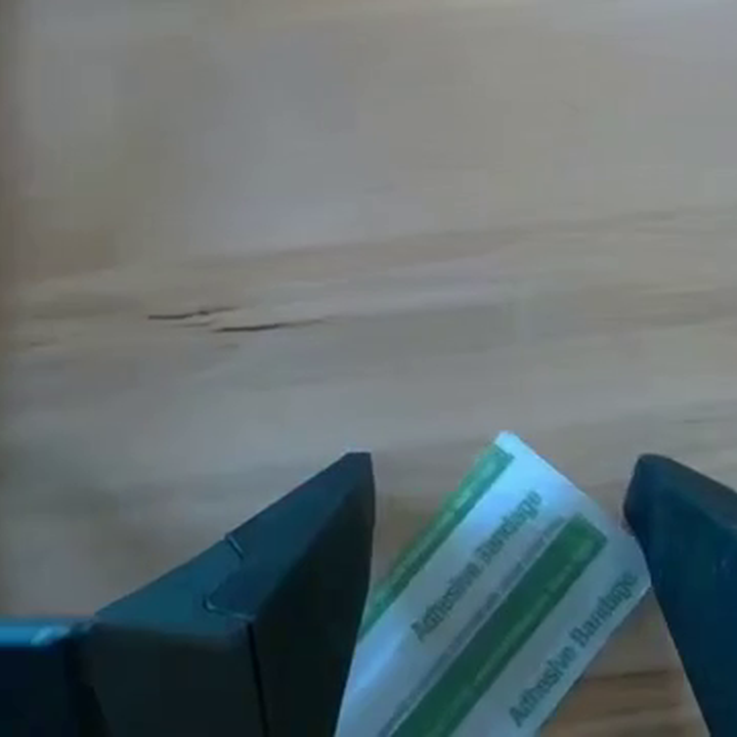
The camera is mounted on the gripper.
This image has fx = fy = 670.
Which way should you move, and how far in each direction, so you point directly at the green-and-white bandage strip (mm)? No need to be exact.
3 mm left, then 11 mm down
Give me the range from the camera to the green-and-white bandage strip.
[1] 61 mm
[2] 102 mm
2
